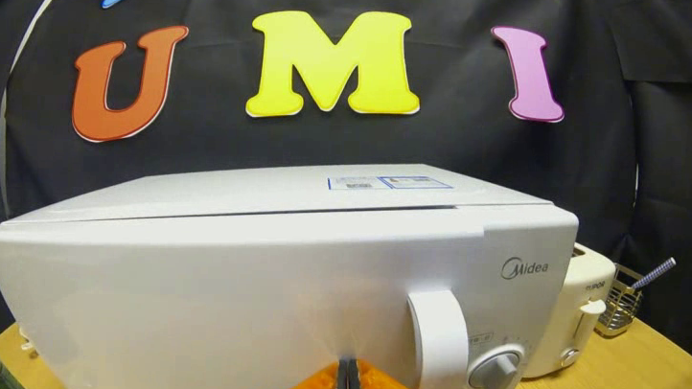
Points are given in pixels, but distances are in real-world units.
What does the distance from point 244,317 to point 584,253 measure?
1.110 feet

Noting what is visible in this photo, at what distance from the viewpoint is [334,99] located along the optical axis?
59.5 centimetres

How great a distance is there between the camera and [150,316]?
11.7 centimetres

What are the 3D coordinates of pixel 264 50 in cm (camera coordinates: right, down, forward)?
(-17.1, -34.8, 56.2)

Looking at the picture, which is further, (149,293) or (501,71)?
(501,71)

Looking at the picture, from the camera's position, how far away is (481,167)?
63.3 cm

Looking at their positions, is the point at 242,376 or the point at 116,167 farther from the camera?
the point at 116,167

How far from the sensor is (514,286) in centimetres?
13.0

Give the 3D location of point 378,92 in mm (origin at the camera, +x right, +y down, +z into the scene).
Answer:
(65, -243, 604)

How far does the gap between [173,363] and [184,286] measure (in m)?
0.062

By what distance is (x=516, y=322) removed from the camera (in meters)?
0.135

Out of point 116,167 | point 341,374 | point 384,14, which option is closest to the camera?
point 341,374

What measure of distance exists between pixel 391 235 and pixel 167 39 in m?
0.710

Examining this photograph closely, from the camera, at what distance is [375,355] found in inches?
5.09

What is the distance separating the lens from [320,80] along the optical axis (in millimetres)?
587

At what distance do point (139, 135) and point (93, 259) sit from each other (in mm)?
544

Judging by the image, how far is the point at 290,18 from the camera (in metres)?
0.558
